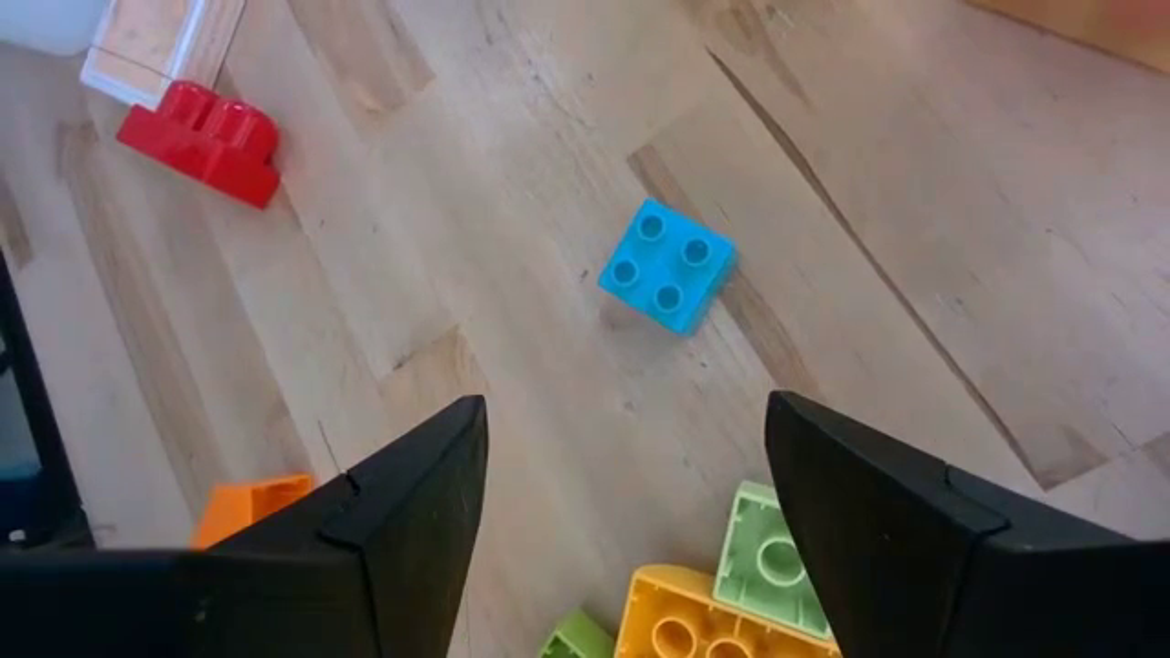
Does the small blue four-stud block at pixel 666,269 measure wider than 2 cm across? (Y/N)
Y
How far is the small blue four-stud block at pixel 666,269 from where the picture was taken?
about 18 cm
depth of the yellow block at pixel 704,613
about 17 cm
